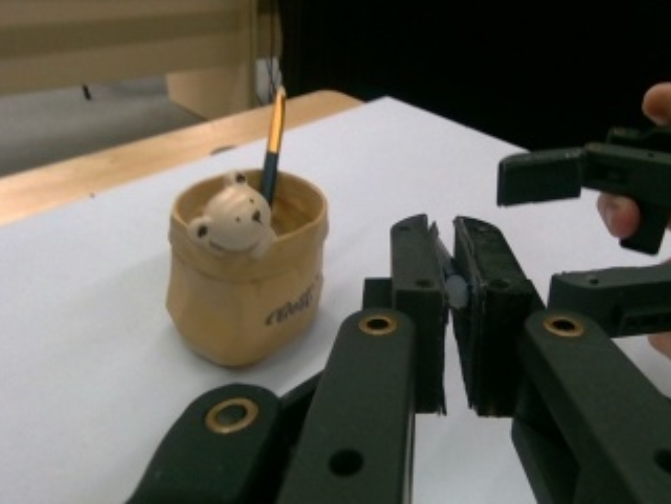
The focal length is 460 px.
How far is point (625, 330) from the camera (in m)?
0.141
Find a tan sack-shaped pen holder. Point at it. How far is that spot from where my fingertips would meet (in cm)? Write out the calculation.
Where the fingertips would meet: pixel (436, 260), depth ≈ 11.2 cm
Tan sack-shaped pen holder: pixel (244, 292), depth ≈ 21.2 cm
Forward = object depth - fingertip depth = 21.2 - 11.2 = 10.0 cm
Right of the fingertips ≈ -8.1 cm
Down from the fingertips ≈ 1.7 cm
Total distance = √(forward² + right² + down²) = √(10.0² + (-8.1)² + 1.7²) = 13.0 cm
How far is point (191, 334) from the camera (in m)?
0.228
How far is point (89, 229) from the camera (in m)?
0.311
